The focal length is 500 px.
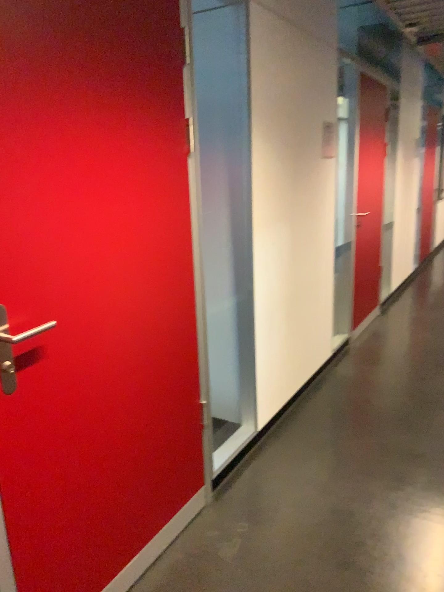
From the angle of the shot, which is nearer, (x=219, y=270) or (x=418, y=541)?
(x=418, y=541)

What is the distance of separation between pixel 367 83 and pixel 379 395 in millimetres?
2374

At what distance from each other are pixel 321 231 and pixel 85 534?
7.49 feet

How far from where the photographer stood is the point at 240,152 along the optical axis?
230 cm

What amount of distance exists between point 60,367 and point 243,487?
1.27 m

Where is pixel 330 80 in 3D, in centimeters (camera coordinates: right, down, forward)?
(69, -131, 310)

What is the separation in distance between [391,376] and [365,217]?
1.43 m

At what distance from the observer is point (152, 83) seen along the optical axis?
163cm

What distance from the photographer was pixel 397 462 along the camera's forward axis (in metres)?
2.44

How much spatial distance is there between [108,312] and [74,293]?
0.53ft

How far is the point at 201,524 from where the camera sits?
2066 millimetres

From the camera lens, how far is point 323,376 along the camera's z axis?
3.48 metres

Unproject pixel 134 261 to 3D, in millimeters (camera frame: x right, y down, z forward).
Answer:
(-286, -93, 1632)

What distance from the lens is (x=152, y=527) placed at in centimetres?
186

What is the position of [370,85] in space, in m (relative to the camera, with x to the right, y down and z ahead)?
(1.17, -1.60, 3.89)

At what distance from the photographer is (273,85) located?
242 cm

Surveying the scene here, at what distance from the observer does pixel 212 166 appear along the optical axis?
2.45 m

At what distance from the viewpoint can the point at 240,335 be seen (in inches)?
100

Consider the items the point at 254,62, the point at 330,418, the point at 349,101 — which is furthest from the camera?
the point at 349,101

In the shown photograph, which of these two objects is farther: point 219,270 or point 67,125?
point 219,270

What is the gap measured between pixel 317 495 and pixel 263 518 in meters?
0.29

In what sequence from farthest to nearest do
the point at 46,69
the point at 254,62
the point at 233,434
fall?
the point at 233,434, the point at 254,62, the point at 46,69

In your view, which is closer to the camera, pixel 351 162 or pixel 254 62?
pixel 254 62
